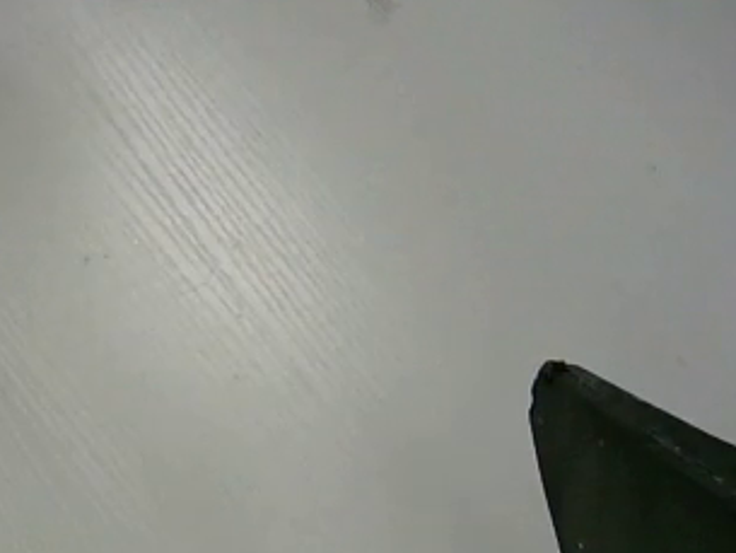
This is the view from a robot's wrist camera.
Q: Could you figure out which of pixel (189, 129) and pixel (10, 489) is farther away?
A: pixel (189, 129)
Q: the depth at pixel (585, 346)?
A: 39.5 cm
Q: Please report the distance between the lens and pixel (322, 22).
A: 41.9 cm
